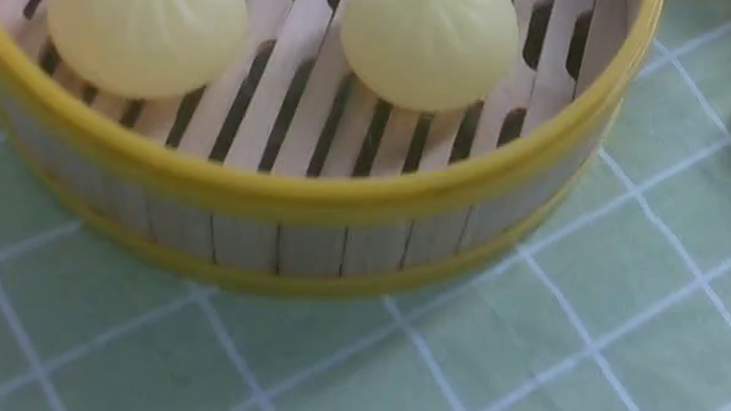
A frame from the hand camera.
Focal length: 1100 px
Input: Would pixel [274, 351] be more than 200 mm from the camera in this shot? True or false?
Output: True.
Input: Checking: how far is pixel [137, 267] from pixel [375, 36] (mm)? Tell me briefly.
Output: Around 101 mm, point to point.
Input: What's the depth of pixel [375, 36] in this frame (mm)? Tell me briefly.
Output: About 341 mm from the camera.
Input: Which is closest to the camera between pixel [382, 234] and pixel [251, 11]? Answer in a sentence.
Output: Pixel [382, 234] is in front.
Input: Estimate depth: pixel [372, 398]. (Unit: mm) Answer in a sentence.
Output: I'd say 337 mm.
